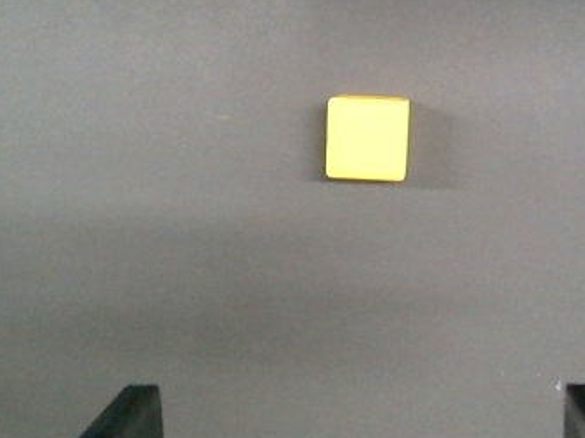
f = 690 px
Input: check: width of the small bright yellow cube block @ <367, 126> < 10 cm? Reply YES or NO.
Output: YES
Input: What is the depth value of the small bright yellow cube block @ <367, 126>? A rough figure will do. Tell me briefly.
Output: 43 cm from the camera.
